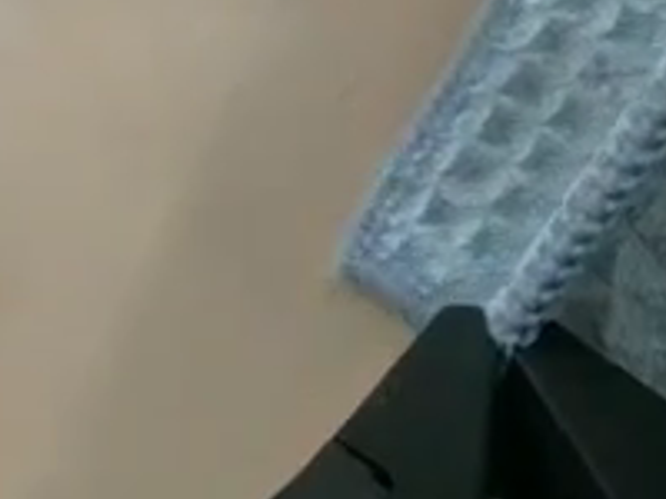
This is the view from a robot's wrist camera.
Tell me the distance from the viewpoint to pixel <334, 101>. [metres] 0.153 m
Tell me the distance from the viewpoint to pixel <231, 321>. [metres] 0.160 m
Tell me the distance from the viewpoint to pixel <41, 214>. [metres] 0.173 m
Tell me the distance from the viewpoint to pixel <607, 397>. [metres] 0.082 m
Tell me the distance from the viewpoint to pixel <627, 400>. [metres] 0.082 m
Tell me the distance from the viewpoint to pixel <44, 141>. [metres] 0.172 m
